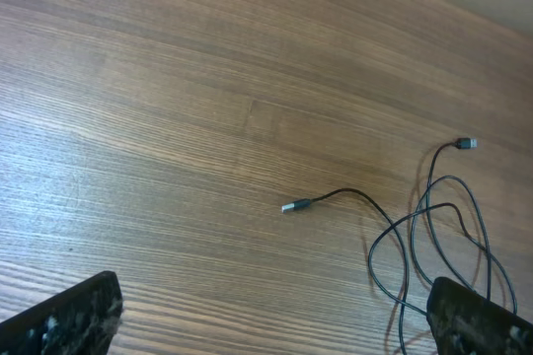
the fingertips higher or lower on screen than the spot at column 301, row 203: lower
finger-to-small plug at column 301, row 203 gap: 262 millimeters
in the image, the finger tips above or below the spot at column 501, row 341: above
